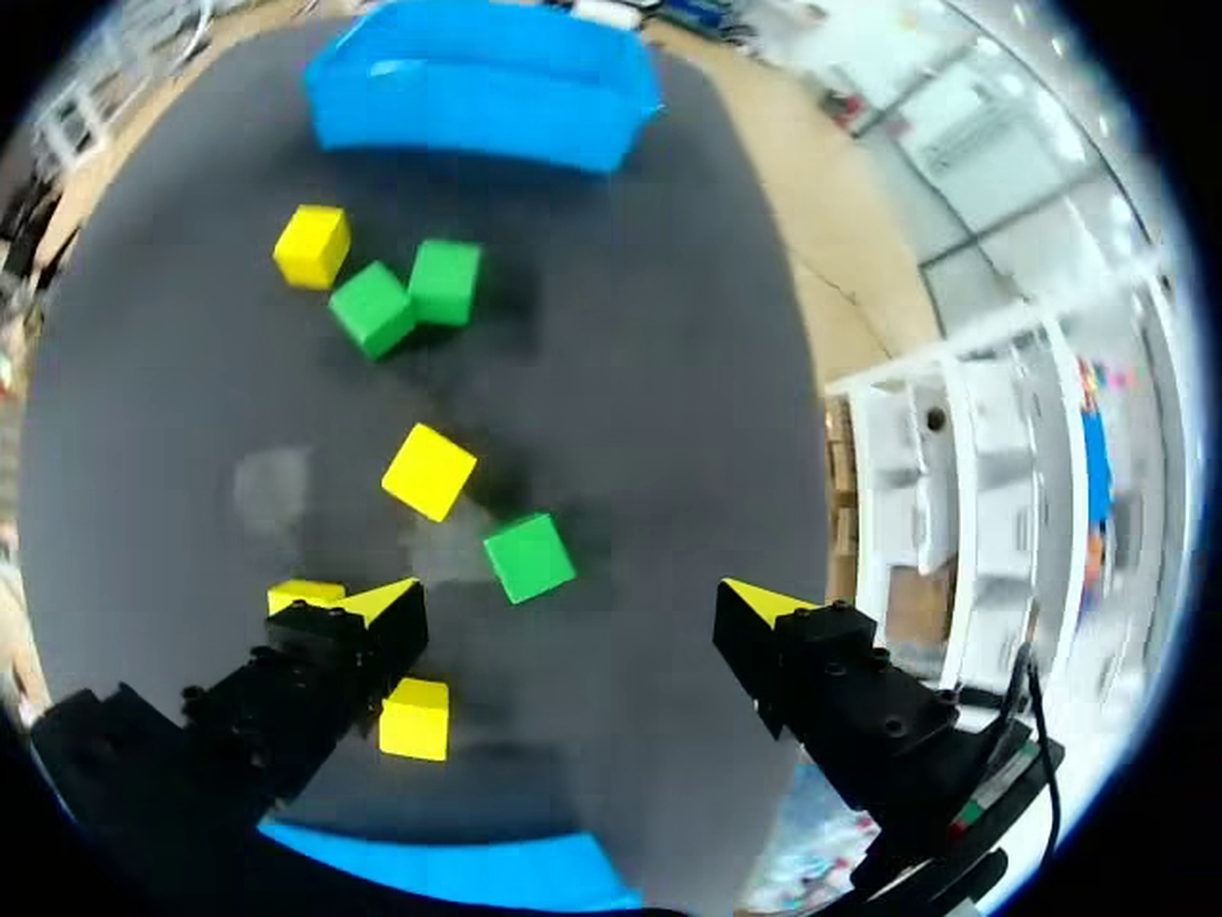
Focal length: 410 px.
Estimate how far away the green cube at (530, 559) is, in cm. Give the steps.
Real size ≈ 3.0 cm
Edges: (513, 523), (545, 591)
Size in the image = sqrt((545 - 513)^2 + (591 - 523)^2) = 75 px
Depth = focal length * real size / size in the image = 410 * 3.0 / 75 = 16.4 cm
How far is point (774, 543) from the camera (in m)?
0.223
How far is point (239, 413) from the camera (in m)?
0.148
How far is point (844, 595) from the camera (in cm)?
111.4
